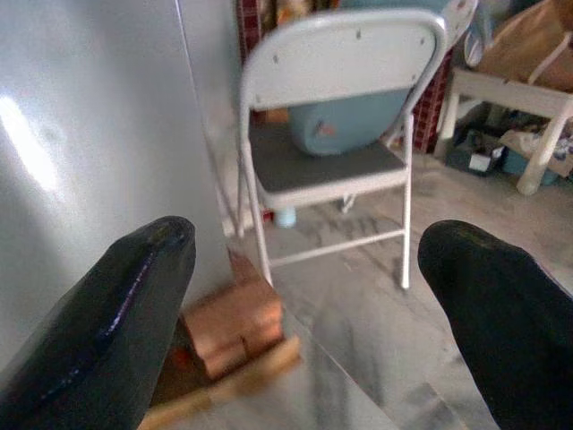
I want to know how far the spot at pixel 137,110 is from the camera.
The camera is 55.1cm from the spot at pixel 137,110.
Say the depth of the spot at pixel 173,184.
The camera is 64.3cm from the spot at pixel 173,184.
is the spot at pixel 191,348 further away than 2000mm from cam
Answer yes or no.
No.
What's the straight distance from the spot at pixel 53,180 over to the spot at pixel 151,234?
I get 53.6cm.
